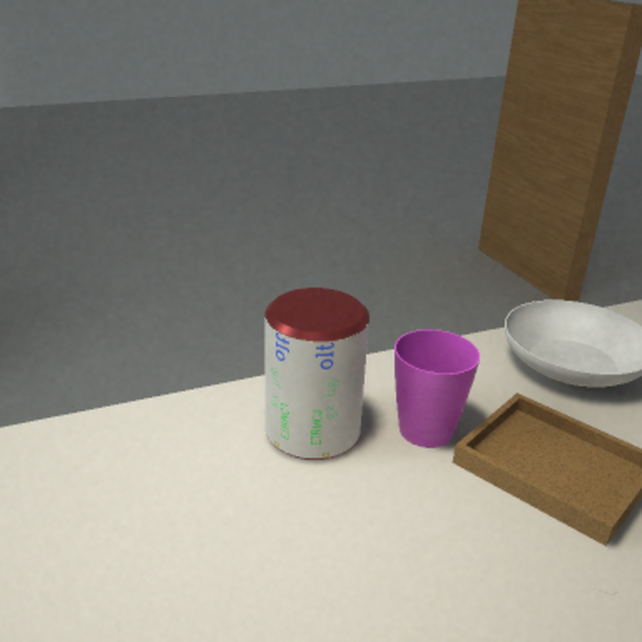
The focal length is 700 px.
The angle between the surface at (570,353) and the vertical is 90 deg.
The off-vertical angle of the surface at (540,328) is 53 deg.
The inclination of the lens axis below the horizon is 29 deg.
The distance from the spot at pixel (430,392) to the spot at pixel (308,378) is 90 millimetres.
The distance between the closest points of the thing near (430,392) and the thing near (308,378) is 21 millimetres.
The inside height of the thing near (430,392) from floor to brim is 71 millimetres.
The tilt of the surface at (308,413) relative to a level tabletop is 90 deg.
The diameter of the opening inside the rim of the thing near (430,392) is 60 millimetres.
